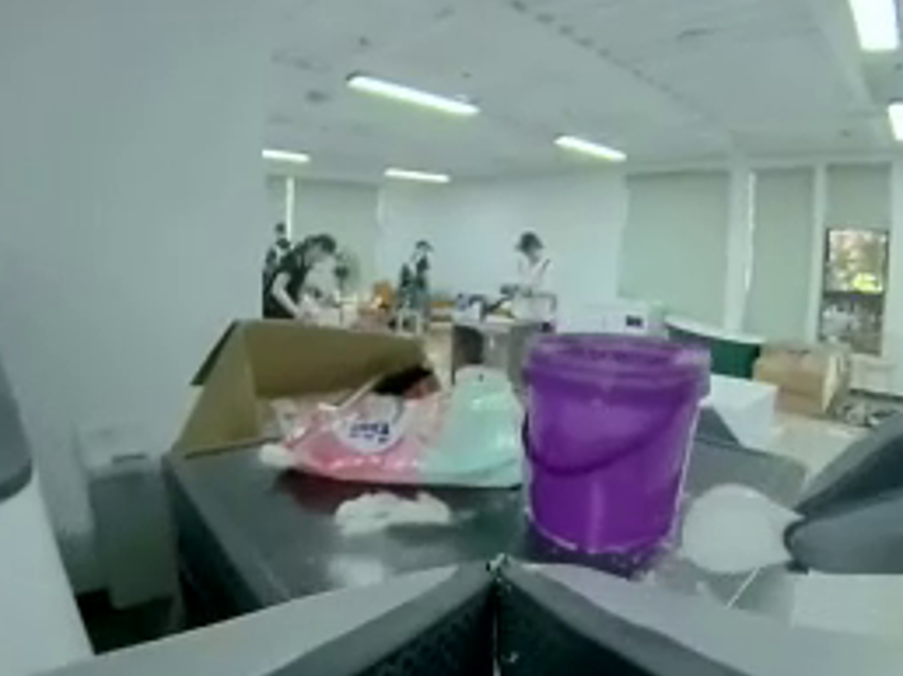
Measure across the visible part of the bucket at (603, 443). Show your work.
True span ≈ 13.8 cm
Edges: (526, 451), (691, 451)
Span in the image = 691 − 526 = 165 px
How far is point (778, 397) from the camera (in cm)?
452.0
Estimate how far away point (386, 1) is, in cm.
288.7
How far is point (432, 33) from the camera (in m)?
3.311
